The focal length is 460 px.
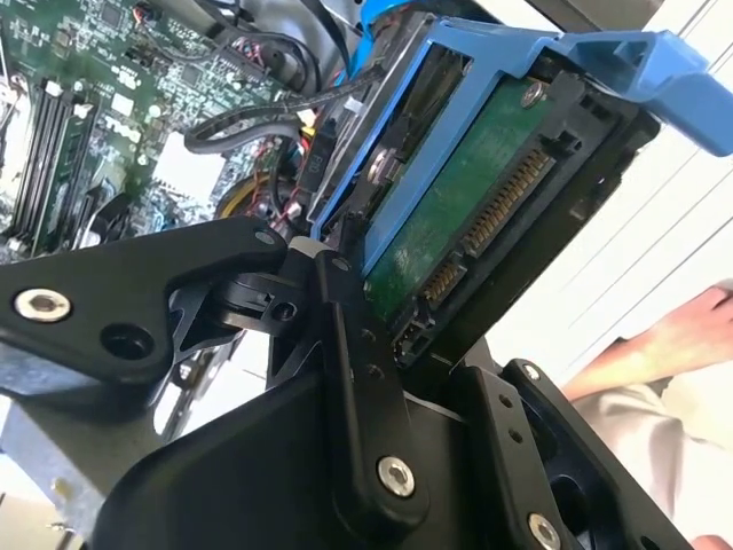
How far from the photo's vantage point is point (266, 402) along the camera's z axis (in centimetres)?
7.7

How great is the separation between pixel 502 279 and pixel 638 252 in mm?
385

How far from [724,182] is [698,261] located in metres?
0.080

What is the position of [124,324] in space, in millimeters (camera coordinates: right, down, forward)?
(-38, 8, 71)

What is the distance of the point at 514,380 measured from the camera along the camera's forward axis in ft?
0.384

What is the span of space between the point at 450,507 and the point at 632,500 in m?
0.041

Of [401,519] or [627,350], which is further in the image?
[627,350]

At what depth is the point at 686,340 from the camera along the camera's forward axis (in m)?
0.571

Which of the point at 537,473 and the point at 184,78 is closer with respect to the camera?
the point at 537,473

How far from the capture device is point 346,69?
25.8 centimetres

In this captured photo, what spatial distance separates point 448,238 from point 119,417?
0.245ft

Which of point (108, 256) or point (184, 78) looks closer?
point (108, 256)

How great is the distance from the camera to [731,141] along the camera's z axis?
0.076 m

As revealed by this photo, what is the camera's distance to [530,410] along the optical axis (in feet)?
0.363

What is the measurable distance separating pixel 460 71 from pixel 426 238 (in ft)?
0.184

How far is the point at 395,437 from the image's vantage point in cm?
7.3

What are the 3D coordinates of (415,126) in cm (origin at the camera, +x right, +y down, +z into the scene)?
(1.7, -4.9, 15.3)

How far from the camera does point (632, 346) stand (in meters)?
0.573

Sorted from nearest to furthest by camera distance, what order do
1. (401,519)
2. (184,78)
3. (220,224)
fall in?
(401,519) < (220,224) < (184,78)

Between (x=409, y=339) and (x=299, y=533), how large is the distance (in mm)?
57

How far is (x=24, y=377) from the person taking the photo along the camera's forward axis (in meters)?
0.062

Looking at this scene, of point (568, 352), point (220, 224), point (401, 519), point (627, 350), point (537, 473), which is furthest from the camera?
point (627, 350)

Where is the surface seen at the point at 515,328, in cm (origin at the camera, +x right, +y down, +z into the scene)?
(15.3, 5.6, 46.1)
